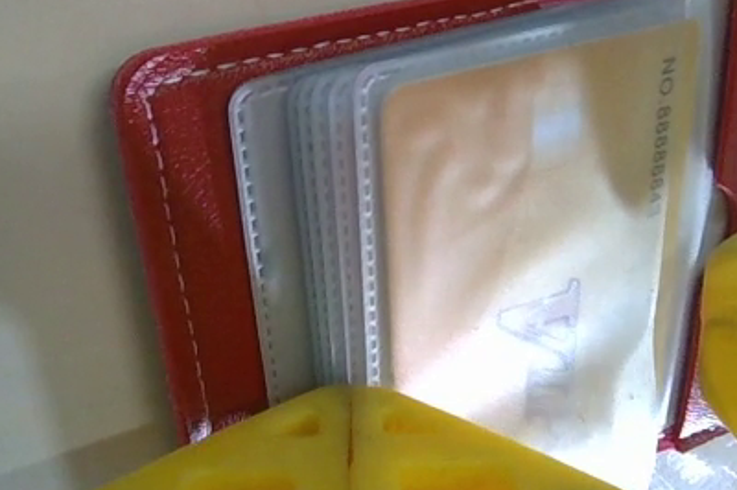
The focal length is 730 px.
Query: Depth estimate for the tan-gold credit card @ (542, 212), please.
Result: 0.099 m.
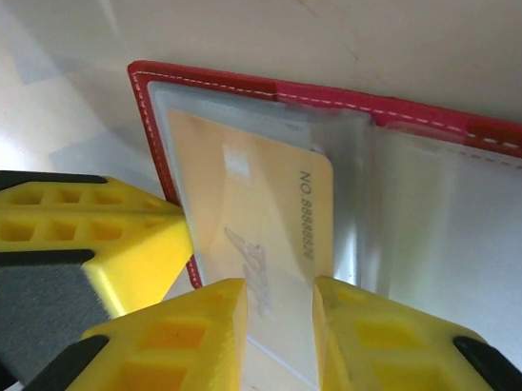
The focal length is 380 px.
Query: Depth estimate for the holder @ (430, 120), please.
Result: 0.069 m.
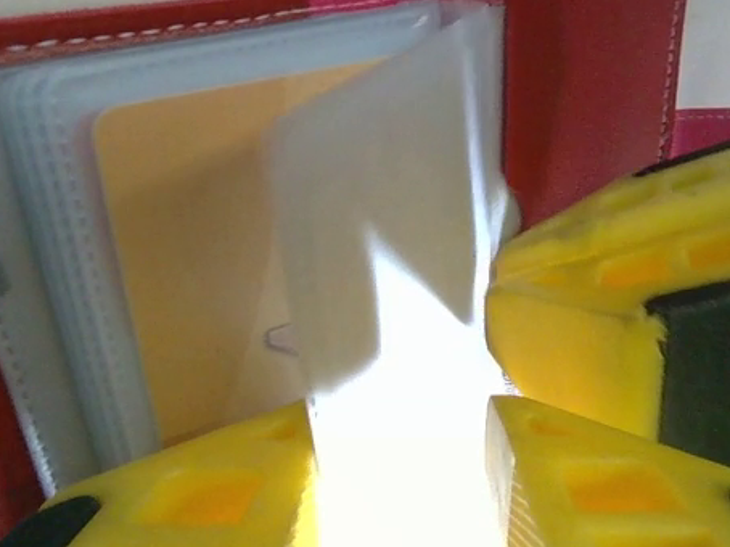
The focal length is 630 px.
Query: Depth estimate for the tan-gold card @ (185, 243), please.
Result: 0.084 m.
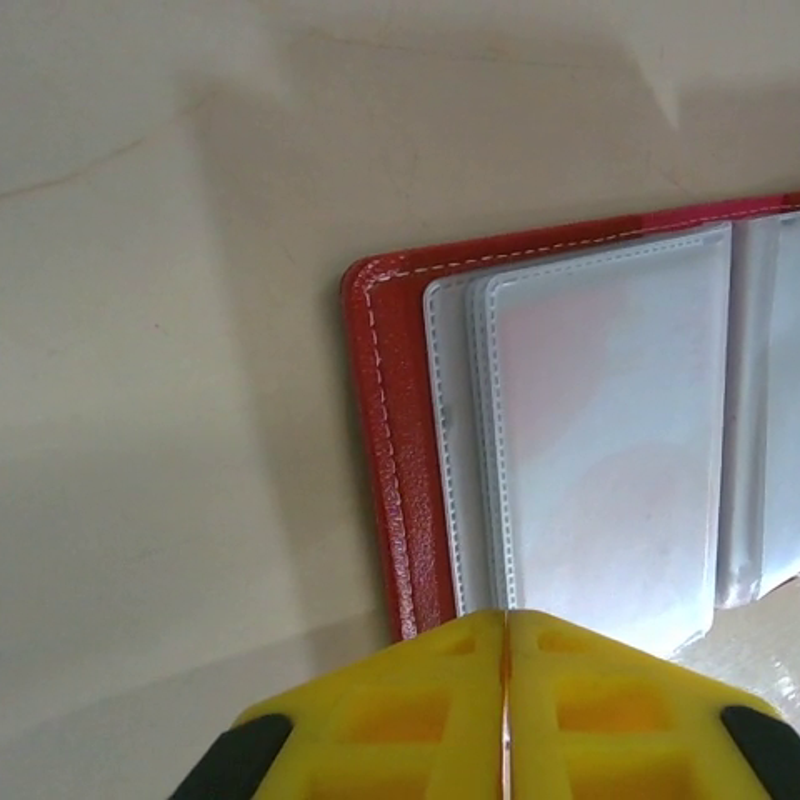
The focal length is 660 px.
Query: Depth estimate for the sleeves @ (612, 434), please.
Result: 0.120 m.
